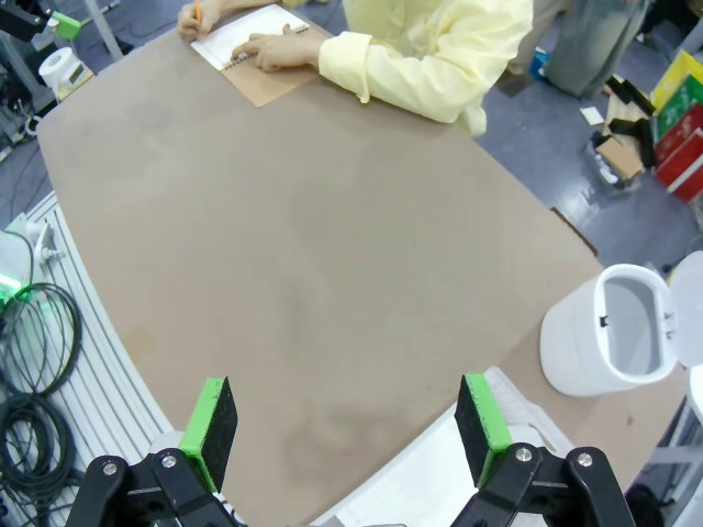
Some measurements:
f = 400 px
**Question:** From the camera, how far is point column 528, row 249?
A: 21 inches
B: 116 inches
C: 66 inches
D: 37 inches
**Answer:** A

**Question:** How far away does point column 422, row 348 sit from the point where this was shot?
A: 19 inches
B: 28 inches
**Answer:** A

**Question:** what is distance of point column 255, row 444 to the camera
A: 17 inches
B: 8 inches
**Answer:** A

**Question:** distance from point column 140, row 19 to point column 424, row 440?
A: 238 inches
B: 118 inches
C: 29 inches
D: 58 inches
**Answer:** B

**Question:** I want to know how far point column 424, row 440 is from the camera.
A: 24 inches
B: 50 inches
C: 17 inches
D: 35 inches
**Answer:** C

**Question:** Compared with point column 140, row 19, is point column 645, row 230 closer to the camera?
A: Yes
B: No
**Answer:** A

